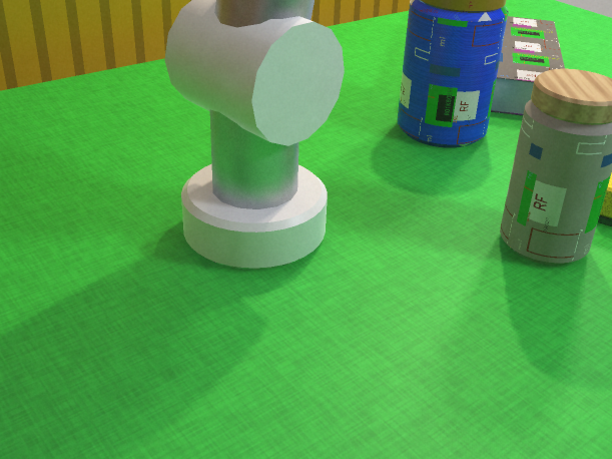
direct distance the spot at pixel (273, 163)–the jar at (563, 164): 17.7 centimeters.
direct distance the spot at pixel (472, 439)–the spot at pixel (575, 51): 63.3 centimeters.
direct distance the spot at pixel (256, 73)–the spot at pixel (406, 126): 26.6 centimeters.
direct distance the spot at pixel (598, 170)–the spot at pixel (296, 246): 19.3 centimeters.
the jar at (563, 164) depth estimate: 44.6 centimeters.
the spot at pixel (472, 439) distance from lens: 36.5 centimeters.
depth of the spot at pixel (575, 51): 86.1 centimeters.
